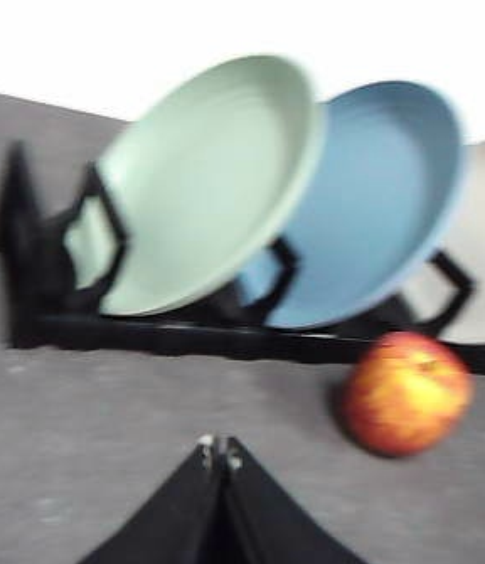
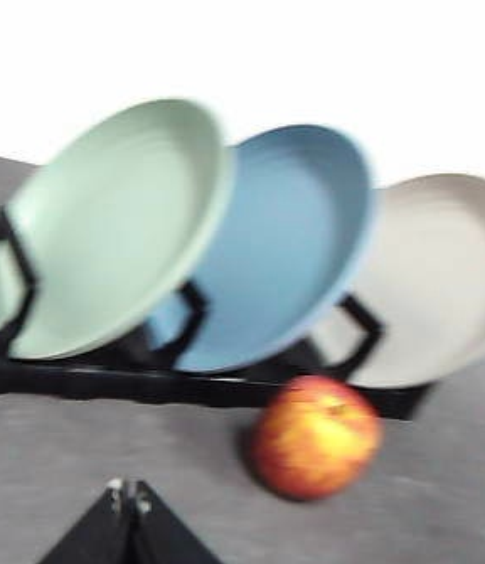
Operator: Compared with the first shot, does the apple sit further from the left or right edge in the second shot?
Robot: Right
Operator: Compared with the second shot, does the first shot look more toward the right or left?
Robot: Left
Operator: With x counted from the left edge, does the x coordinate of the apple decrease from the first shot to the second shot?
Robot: Yes
